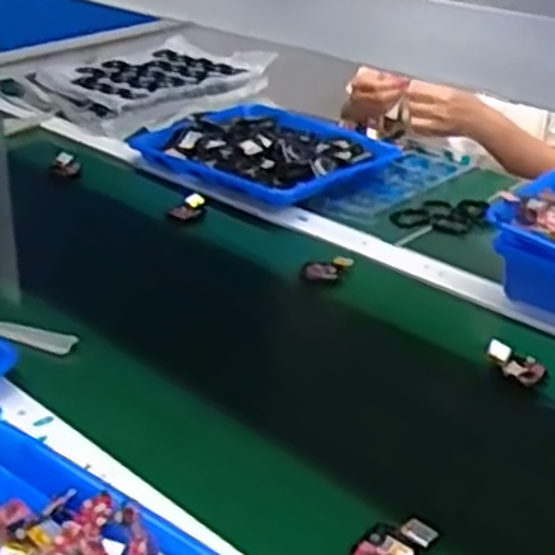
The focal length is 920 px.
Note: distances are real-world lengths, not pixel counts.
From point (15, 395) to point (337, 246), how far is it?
1.227 feet

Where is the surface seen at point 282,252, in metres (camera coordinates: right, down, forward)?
(0.006, -0.029, 1.023)

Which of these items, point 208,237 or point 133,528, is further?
point 208,237

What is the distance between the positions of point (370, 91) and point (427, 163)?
0.14 meters

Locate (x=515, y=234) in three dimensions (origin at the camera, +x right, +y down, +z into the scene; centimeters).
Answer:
(23.4, -4.2, 89.9)

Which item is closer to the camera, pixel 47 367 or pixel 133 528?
pixel 133 528

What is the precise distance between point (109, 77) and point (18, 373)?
0.73m

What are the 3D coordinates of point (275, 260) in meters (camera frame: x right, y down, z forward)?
(-0.002, -0.020, 1.009)

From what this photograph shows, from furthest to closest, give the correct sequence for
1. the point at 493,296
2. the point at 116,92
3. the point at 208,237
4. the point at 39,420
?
1. the point at 116,92
2. the point at 208,237
3. the point at 493,296
4. the point at 39,420

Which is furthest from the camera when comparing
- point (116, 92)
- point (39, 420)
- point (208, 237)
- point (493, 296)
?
point (116, 92)

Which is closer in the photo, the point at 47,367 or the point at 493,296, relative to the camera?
the point at 47,367

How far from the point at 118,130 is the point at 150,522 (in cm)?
81.7

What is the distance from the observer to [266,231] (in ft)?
3.52

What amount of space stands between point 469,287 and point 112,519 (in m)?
0.46

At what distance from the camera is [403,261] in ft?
3.23

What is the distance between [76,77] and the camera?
143.6 cm

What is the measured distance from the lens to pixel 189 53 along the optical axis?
157.9 centimetres

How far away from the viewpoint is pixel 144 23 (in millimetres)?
1942

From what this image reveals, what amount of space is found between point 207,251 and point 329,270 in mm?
157

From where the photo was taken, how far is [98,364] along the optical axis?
885mm

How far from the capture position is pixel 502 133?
124.6 cm

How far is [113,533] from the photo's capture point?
654 mm

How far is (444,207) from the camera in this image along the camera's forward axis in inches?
43.79
